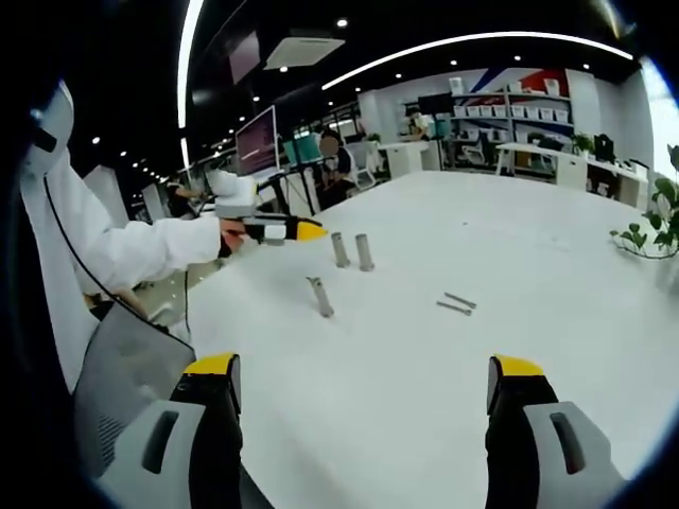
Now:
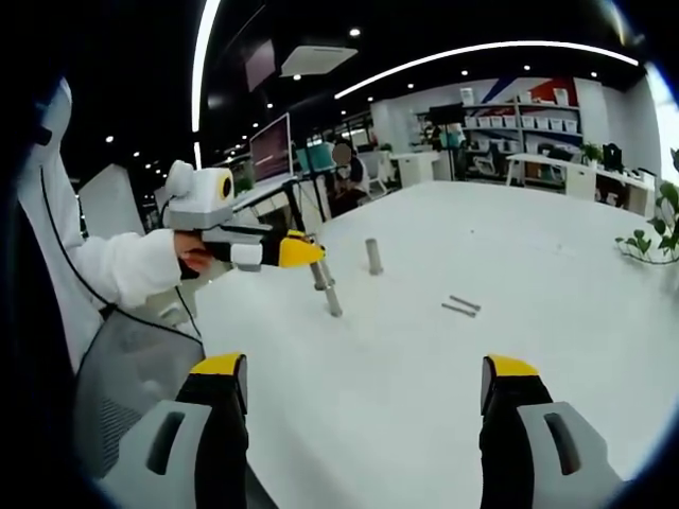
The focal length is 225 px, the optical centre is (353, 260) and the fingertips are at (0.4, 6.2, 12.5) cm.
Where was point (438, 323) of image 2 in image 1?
[433, 321]
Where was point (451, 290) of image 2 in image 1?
[445, 286]
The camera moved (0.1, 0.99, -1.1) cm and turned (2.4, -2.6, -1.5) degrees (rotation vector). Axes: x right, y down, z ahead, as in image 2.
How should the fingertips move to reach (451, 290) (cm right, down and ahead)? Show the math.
In image 1: (445, 286)
Lens distortion: small
With the camera's turn undone = (445, 286) rotated by (-2.4, 2.6, 1.5) degrees = (457, 299)
Disparity in y = 299 - 290 = 9 px, too small to triangulate
Depth ≈ 32.2 cm
Right of the camera ≈ 15.0 cm
Down from the camera ≈ 4.6 cm
From the fingertips = (right, down, depth) - fingertips = (15.0, 4.6, 32.2) - (0.4, 6.2, 12.5) = (14.6, -1.6, 19.7) cm
If I closed now, would that point be between the fingertips? no
